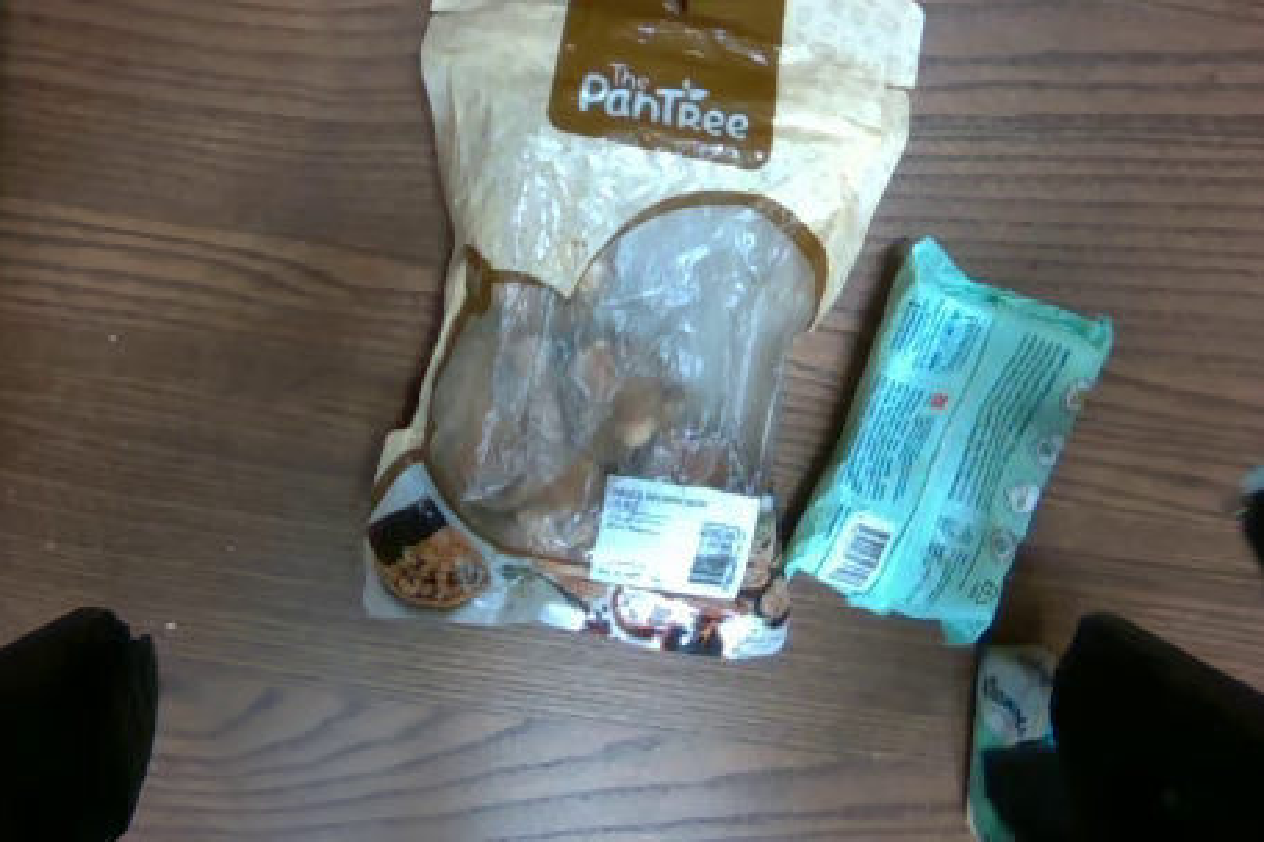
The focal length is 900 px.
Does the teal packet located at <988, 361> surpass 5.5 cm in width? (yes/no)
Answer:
yes
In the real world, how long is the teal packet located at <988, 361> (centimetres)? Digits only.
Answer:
11.6
